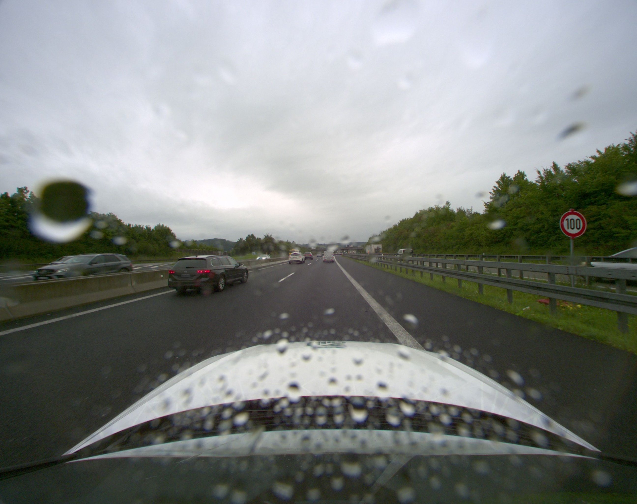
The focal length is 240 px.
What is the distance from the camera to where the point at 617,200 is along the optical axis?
18.5m

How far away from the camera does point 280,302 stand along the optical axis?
7.35 meters

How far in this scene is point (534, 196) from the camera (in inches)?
1081

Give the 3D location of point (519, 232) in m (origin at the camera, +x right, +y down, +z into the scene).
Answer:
(22.50, -2.03, 27.22)

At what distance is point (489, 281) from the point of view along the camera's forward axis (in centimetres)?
734

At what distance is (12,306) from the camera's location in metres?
5.70

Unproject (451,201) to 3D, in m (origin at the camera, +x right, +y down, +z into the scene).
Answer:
(30.63, -11.48, 56.88)

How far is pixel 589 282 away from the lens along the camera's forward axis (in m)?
7.60

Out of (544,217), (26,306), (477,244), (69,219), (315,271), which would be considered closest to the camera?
(26,306)

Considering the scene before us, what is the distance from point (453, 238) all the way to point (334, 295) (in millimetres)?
42462

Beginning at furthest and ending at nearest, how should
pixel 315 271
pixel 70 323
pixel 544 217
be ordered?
pixel 544 217, pixel 315 271, pixel 70 323

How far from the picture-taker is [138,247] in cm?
6300

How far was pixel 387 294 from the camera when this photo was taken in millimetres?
8490

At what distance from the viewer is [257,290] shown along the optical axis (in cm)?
968

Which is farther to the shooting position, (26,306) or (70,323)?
(26,306)

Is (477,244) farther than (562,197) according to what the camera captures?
Yes

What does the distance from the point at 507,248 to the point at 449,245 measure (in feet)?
47.5

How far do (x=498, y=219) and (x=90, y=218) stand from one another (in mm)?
76791

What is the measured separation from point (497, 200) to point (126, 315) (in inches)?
1798

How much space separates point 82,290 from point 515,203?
39763 mm

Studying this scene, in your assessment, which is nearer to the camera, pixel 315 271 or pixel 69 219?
pixel 315 271

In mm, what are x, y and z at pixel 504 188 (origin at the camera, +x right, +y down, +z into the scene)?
(27272, -9208, 35850)

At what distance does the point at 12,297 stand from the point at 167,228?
85.2m
